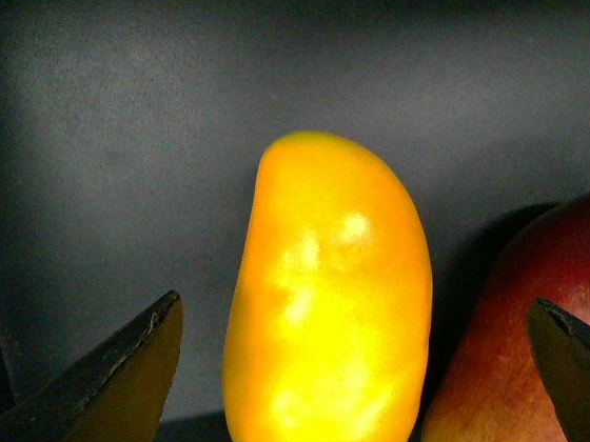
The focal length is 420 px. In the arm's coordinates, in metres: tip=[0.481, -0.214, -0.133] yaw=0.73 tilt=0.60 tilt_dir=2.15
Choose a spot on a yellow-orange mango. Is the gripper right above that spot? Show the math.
Yellow-orange mango: at (326, 305)
Spot straight below the gripper: (349, 306)
Offset right in the picture ~ -0.006 m
Offset up in the picture ~ 0.000 m
Picture right, in the arm's axes = (cos(yaw), sin(yaw)) = (cos(0.73), sin(0.73)) = (0.745, 0.667)
Picture up, in the arm's axes = (-sin(yaw), cos(yaw)) = (-0.667, 0.745)
Move = offset right * picture right + offset up * picture up = -0.006 * (0.745, 0.667) + 0.000 * (-0.667, 0.745) = (-0.004, -0.004) m
New position = tip + move = (0.481, -0.214) + (-0.004, -0.004) = (0.477, -0.218) m
Distance to move = sqrt((-0.004)**2 + (-0.004)**2) = 0.006 m
Lined up (within 0.02 m)? 0.006 < 0.02, so yes
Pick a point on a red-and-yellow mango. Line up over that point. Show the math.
Red-and-yellow mango: at (498, 358)
Spot straight below the gripper: (349, 306)
Offset right in the picture ~ 0.048 m
Offset up in the picture ~ -0.018 m
Picture right, in the arm's axes = (cos(yaw), sin(yaw)) = (cos(0.73), sin(0.73)) = (0.745, 0.667)
Picture up, in the arm's axes = (-sin(yaw), cos(yaw)) = (-0.667, 0.745)
Move = offset right * picture right + offset up * picture up = 0.048 * (0.745, 0.667) + (-0.018) * (-0.667, 0.745) = (0.048, 0.019) m
New position = tip + move = (0.481, -0.214) + (0.048, 0.019) = (0.529, -0.195) m
Distance to move = sqrt(0.048**2 + 0.019**2) = 0.052 m
Lined up to begin with (within 0.02 m)? 0.052 >= 0.02, so no
